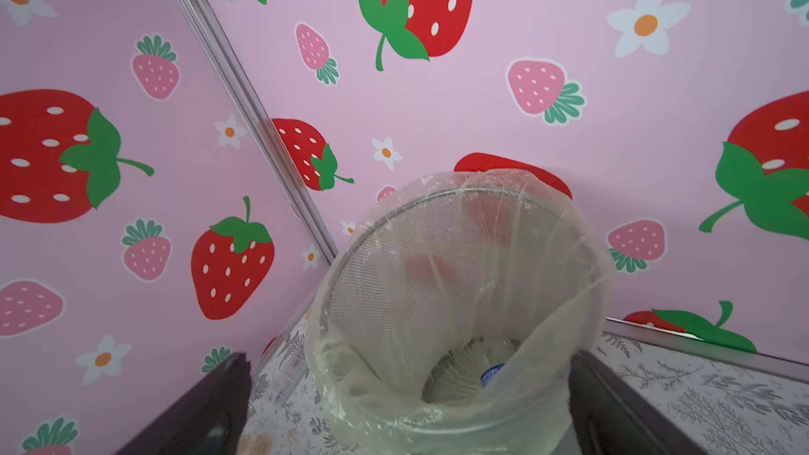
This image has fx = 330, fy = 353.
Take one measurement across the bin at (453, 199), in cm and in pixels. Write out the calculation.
Real span ≈ 24.7 cm
Opposite edges: (306, 327), (601, 327)
Apparent span = 601 − 306 = 295 px
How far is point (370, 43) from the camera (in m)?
0.48
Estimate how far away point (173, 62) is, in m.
0.56
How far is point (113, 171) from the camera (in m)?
0.50
